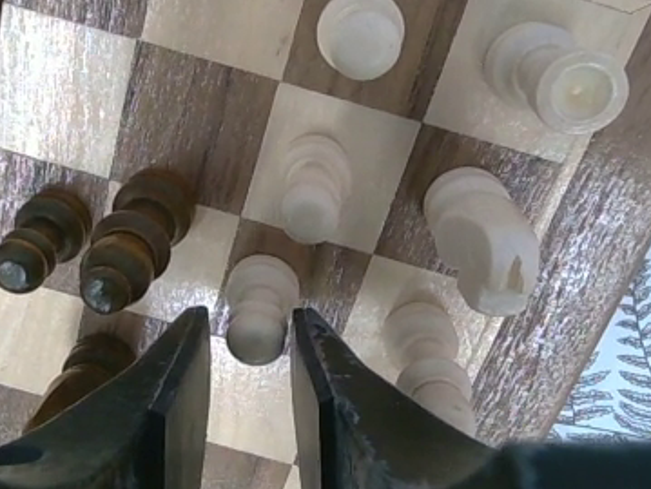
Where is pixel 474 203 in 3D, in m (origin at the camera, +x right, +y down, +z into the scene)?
(0.027, -0.007, 0.132)

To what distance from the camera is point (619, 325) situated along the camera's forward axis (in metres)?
0.192

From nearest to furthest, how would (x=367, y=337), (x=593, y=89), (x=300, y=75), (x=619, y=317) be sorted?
(x=593, y=89)
(x=300, y=75)
(x=367, y=337)
(x=619, y=317)

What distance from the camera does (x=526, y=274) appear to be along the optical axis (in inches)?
4.64

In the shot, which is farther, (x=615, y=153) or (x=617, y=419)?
(x=617, y=419)

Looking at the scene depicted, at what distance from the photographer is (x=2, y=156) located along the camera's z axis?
0.148 metres

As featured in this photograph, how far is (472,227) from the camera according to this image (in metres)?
0.125

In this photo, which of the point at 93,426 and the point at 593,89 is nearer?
the point at 93,426

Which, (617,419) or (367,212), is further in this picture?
(617,419)

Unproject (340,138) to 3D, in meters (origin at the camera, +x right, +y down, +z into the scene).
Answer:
(0.003, -0.022, 0.147)

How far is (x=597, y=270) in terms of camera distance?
0.524 ft

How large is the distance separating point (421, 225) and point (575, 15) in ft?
0.165

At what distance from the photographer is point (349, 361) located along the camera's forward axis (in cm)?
11.2

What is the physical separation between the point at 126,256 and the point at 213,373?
60mm

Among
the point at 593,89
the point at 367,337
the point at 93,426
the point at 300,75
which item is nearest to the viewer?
the point at 93,426

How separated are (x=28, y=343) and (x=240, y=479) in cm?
6.4

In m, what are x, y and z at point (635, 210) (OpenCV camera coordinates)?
(0.064, -0.007, 0.154)

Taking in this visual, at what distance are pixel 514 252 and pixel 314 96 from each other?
52 millimetres

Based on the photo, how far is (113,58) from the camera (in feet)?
0.460

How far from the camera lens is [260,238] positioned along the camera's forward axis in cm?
15.6

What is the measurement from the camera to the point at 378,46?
0.113m

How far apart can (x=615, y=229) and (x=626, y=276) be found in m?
0.012

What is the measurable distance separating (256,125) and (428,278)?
0.166 feet
